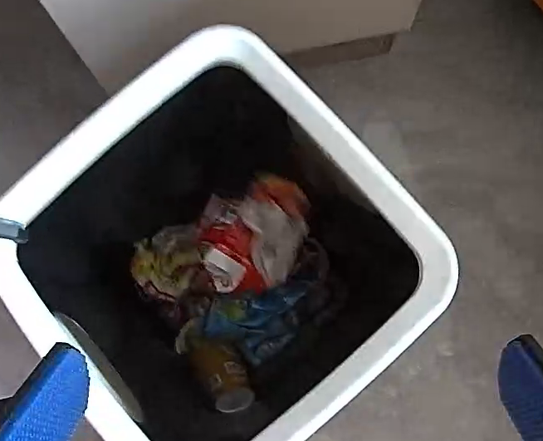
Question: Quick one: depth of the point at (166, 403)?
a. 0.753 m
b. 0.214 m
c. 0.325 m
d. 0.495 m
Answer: c

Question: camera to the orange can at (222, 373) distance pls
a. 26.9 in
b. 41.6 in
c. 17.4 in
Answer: c

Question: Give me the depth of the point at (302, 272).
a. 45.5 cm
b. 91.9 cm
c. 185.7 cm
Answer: a

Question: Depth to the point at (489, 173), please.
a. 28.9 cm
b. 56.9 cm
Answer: b

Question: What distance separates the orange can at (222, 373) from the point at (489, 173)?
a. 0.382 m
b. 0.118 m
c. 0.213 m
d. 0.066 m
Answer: a

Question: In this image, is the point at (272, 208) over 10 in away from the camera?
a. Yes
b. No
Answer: a

